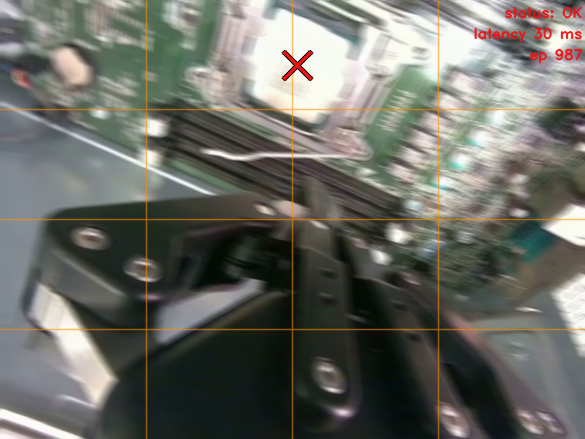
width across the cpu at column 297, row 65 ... 0.046 m
